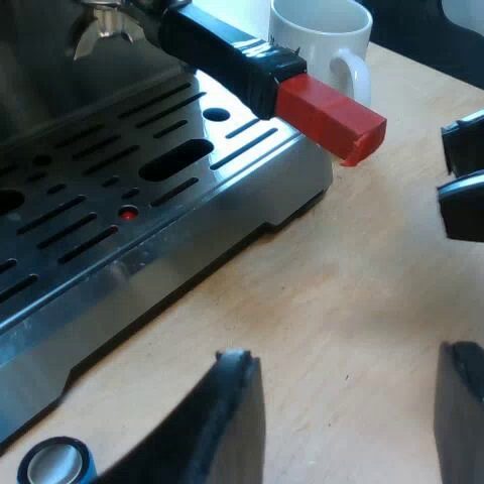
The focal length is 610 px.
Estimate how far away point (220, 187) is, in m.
0.363
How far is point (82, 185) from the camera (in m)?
0.346
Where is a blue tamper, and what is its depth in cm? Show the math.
Location: (55, 464)
Edge pixels: (22, 460), (92, 460)
Span in the image = 92 − 22 = 70 px
Real span ≈ 2.4 cm
Depth = focal length × real span ÷ span in the image = 610 × 2.4 ÷ 70 = 20.9 cm
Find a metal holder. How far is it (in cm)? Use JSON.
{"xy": [106, 30], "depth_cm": 32.8}
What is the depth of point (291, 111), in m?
0.263
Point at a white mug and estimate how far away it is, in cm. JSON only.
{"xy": [323, 40], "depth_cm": 45.5}
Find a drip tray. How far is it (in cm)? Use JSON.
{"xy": [121, 192], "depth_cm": 34.7}
